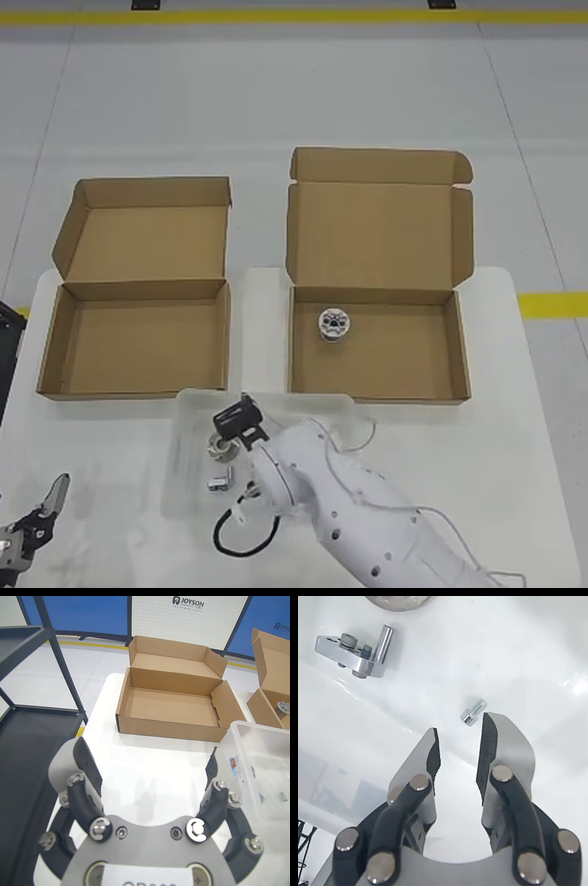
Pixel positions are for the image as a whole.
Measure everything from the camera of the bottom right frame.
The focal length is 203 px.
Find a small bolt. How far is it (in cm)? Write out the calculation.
Location: (473, 711)
Edges: (464, 722), (485, 701)
Size in pixels = √((485 - 464)² + (722 - 701)²) = 30 px
Real size ≈ 2.5 cm
Depth = focal length · real size / size in pixels = 203 · 2.5 / 30 = 16.9 cm
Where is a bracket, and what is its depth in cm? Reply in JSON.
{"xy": [356, 654], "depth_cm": 13.3}
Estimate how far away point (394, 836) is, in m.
0.064
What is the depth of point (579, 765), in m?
0.187
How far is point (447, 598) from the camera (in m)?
0.122
